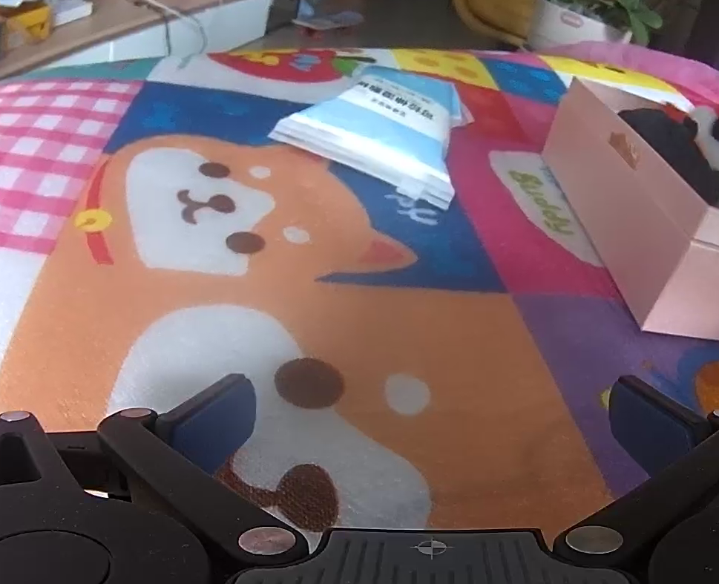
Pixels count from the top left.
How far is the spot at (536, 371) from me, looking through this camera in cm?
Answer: 20.5 centimetres
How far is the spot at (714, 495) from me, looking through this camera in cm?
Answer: 6.8 centimetres
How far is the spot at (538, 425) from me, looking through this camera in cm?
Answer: 18.3 centimetres
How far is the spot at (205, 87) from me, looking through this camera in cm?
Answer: 35.3 centimetres
